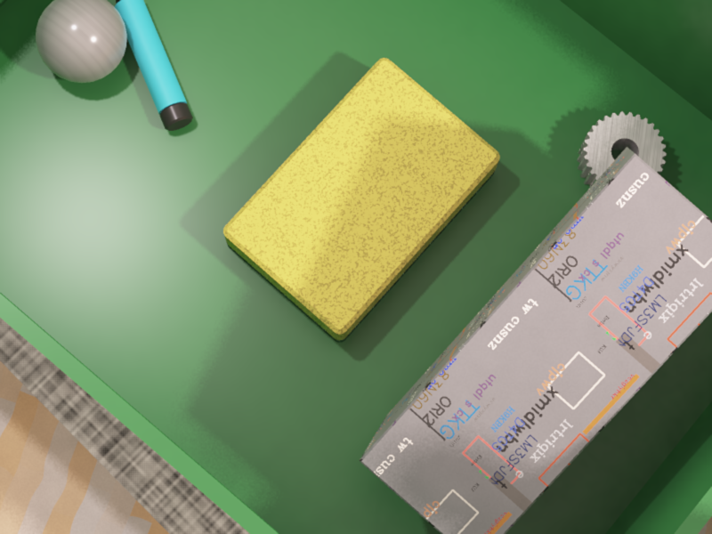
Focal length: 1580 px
the gear at 618,139 camera distance (centimeters): 74.6
closer: the spot at pixel 557,348 or the spot at pixel 302,81: spot at pixel 557,348
the sponge at 361,199 depth (centimeters): 73.0
measured distance the sponge at 361,199 to the gear at 618,139 (centimeters): 12.6
depth at the spot at pixel 157,87 (centimeters): 75.5
the ball at 81,39 depth from viewpoint (centimeters): 73.1
sensor-to-spot at pixel 130,335 distance (centimeters): 74.5
